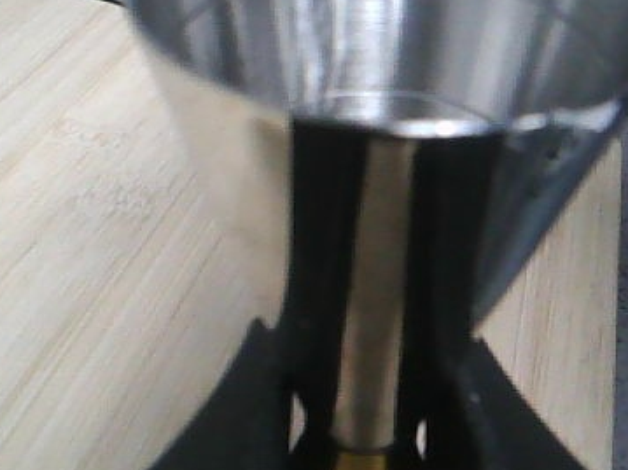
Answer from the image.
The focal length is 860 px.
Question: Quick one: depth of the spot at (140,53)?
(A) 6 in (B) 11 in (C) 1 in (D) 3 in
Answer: B

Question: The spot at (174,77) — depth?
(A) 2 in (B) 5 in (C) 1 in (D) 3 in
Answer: D

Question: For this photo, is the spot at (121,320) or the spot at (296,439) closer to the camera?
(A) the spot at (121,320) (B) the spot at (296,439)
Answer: B

